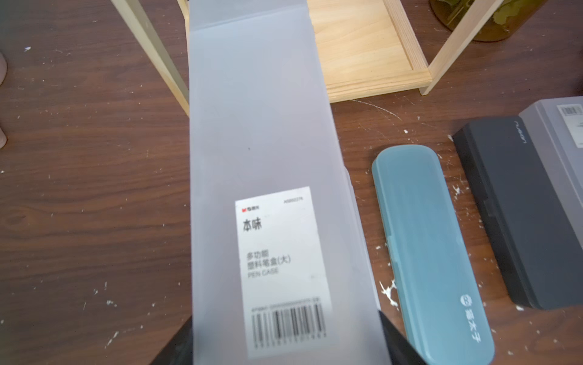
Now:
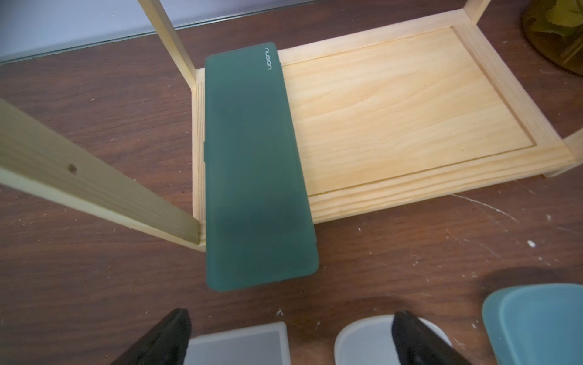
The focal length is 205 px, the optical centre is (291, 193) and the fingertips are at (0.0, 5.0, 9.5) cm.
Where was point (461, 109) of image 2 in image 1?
[375, 45]
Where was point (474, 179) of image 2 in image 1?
[374, 87]
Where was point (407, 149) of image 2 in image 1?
[337, 68]
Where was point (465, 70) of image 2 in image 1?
[382, 20]
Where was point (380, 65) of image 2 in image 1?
[327, 12]
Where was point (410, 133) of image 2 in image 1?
[341, 59]
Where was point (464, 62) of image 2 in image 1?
[382, 15]
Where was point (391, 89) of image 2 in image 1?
[333, 29]
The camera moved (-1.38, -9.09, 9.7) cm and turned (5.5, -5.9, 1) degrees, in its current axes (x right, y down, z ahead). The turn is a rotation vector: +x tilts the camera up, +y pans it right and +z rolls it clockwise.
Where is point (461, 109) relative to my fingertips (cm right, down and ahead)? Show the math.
Match in image 1: (375, 45)
Lens distortion: small
Corrected for the turn = (375, 45) rotated by (-5.5, 5.9, -1) degrees = (392, 66)
Parallax in x = 392 − 461 = -69 px
Pixels from centre = 392 − 291 = 101 px
Depth = (focal length × move right − pixels from centre × move ahead) ÷ parallax = (205 × (-1.38) − 101 × 9.7) ÷ (-69) = (-282.9 − 979.7) ÷ (-69) = -1262.6 ÷ (-69) = 18.3 cm
Right of the camera ≈ 15.2 cm
Down from the camera ≈ -7.1 cm
From the fingertips = (right, down, depth) − fingertips = (15.2, -7.1, 18.3) − (0.0, 5.0, 9.5) = (15.2, -12.1, 8.8) cm
Between the fingers? no
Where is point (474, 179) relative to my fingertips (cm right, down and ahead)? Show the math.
Match in image 1: (374, 87)
Lens distortion: small
Corrected for the turn = (374, 87) rotated by (-5.5, 5.9, -1) degrees = (394, 105)
Parallax in x = 394 − 474 = -80 px
Pixels from centre = 394 − 291 = 103 px
Depth = (focal length × move right − pixels from centre × move ahead) ÷ parallax = (205 × (-1.38) − 103 × 9.7) ÷ (-80) = (-282.9 − 999.1) ÷ (-80) = -1282 ÷ (-80) = 16.0 cm
Right of the camera = (x − centre x) × depth ÷ focal length = (474 − 291) × 16.0 ÷ 205 = 14.3 cm
Down from the camera = (y − centre y) × depth ÷ focal length = (179 − 193) × 16.0 ÷ 205 = -1.1 cm
From the fingertips = (right, down, depth) − fingertips = (14.3, -1.1, 16.0) − (0.0, 5.0, 9.5) = (14.3, -6.1, 6.5) cm
Between the fingers? no
